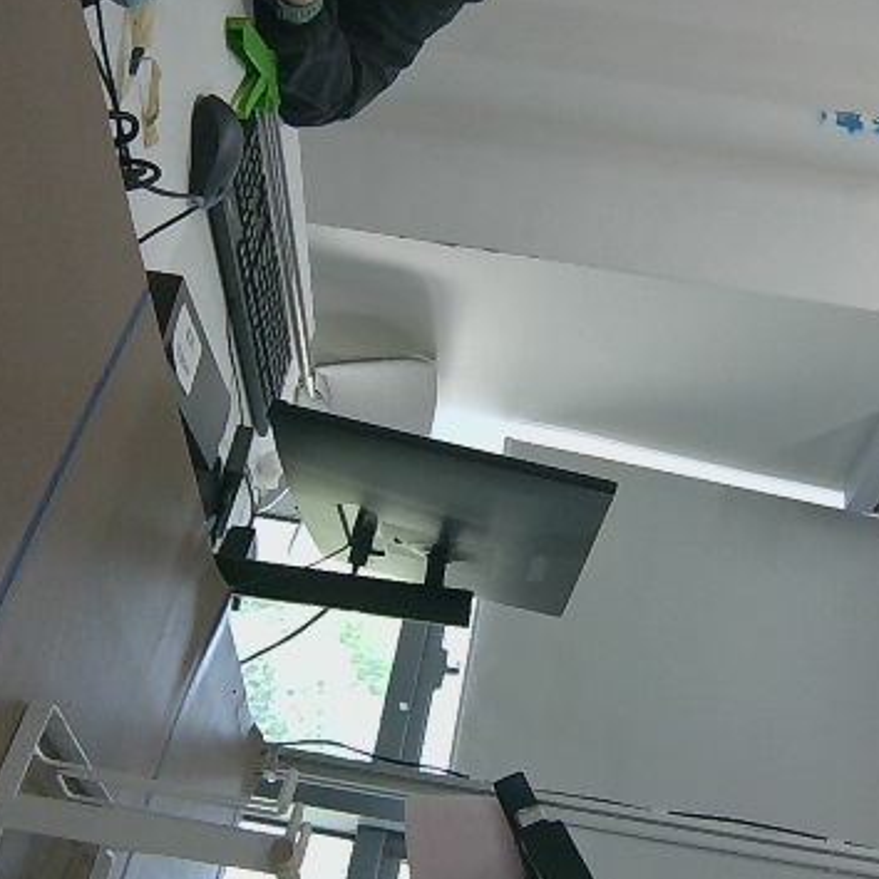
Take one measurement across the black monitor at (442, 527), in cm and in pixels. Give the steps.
Physical size ≈ 31.1 cm
Endpoints: (296, 503), (588, 552)
Size in the image = √((588 - 296)² + (552 - 503)²) = 296 px
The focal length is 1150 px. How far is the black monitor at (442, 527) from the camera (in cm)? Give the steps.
Depth = focal length · physical size / size in the image = 1150 · 31.1 / 296 = 120.8 cm
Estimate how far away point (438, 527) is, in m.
1.182
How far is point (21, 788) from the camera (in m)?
0.668
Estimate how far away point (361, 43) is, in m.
1.352
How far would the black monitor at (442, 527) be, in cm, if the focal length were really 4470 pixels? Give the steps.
Depth = focal length · physical size / size in the image = 4470 · 31.1 / 296 = 469.7 cm
